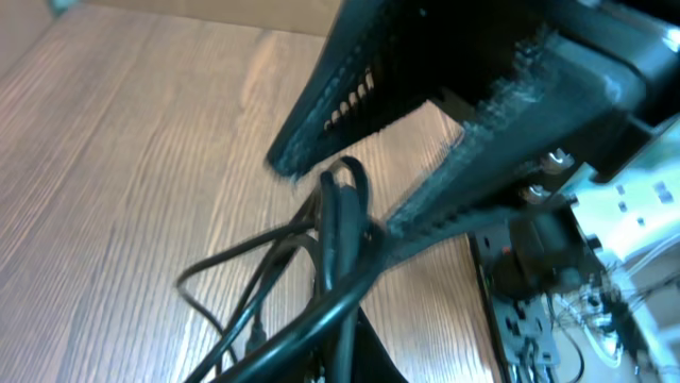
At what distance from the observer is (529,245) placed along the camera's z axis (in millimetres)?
359

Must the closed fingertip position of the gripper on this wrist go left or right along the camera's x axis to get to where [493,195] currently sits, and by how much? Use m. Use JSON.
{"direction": "right", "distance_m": 0.052}

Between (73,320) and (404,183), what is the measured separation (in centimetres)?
45.4

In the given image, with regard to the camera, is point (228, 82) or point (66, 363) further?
point (228, 82)

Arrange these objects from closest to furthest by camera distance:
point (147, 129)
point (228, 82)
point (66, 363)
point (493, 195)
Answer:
point (493, 195), point (66, 363), point (147, 129), point (228, 82)

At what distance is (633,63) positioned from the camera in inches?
2.89

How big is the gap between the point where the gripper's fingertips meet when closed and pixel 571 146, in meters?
0.074

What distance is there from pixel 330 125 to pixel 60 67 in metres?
0.677

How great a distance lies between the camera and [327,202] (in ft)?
0.325

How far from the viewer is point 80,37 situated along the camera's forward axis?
0.630 meters

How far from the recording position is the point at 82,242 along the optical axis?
0.417 meters

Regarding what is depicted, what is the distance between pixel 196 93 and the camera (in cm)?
59.5

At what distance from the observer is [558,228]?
1.122 ft

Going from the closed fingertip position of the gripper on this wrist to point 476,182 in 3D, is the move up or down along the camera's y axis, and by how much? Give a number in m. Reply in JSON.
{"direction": "up", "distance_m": 0.036}

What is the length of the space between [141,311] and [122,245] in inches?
3.59

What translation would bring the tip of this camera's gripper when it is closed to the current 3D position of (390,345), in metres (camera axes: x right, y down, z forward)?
(0.059, 0.147, 0.311)

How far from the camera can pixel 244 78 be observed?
636 mm

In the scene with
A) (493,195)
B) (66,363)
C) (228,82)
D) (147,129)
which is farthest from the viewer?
(228,82)

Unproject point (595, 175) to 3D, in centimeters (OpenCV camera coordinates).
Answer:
(8.3, -0.5, 11.1)

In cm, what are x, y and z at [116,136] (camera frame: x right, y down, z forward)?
(-33.9, -8.3, 51.6)

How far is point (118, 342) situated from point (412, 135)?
0.514m

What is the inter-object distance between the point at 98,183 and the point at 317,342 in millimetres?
515

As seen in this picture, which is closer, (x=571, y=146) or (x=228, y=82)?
(x=571, y=146)

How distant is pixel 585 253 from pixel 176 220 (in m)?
0.465

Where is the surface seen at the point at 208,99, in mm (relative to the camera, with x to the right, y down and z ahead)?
(-228, -159, 591)

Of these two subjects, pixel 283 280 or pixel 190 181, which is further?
pixel 190 181

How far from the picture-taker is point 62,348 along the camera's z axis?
352 millimetres
